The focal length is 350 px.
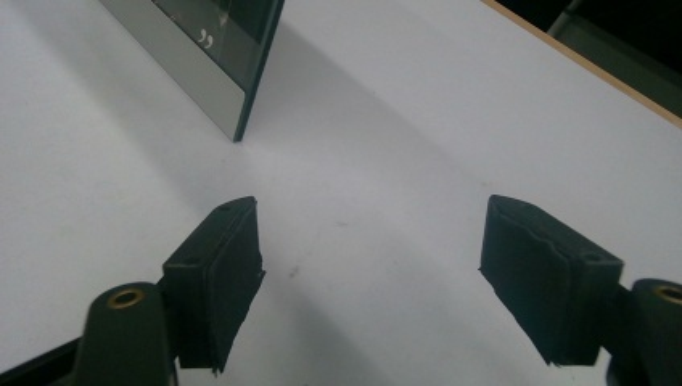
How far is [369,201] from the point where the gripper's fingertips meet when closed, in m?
0.065

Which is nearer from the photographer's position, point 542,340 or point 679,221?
point 542,340

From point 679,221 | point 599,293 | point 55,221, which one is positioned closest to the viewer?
point 599,293

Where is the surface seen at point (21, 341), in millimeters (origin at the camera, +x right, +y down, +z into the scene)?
(-98, 46, 107)

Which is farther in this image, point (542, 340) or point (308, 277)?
point (308, 277)

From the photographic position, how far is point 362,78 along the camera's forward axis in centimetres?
23.9

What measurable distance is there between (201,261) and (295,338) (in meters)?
0.076

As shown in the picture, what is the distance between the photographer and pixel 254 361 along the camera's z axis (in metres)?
0.122

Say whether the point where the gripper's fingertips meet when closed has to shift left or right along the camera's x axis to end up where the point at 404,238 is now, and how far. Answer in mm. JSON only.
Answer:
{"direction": "right", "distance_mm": 22}

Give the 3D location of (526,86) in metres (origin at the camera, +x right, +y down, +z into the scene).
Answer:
(0.160, -0.092, 0.299)

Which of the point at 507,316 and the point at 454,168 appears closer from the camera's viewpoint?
the point at 507,316

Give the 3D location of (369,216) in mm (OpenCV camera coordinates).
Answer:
(14, 12, 172)

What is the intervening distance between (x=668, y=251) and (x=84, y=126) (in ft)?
1.115

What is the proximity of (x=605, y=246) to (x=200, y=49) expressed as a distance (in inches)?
9.92

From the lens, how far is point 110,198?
0.141 m

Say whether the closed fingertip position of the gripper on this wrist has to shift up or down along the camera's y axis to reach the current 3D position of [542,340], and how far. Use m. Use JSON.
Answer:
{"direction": "down", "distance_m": 0.025}

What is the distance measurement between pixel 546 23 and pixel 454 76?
152.0 cm

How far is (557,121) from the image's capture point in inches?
10.97

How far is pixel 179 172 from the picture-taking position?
0.157m

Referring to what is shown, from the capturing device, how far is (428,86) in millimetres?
256

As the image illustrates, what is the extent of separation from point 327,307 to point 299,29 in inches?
7.92

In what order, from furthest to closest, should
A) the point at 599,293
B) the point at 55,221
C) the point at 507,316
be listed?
the point at 507,316 → the point at 55,221 → the point at 599,293

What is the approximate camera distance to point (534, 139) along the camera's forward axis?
255 mm

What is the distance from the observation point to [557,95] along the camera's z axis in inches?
11.99

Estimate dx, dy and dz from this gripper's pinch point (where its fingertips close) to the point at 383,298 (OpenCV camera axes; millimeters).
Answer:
(10, 38, 36)

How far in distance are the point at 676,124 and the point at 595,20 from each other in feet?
4.463

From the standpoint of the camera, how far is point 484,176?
0.214m
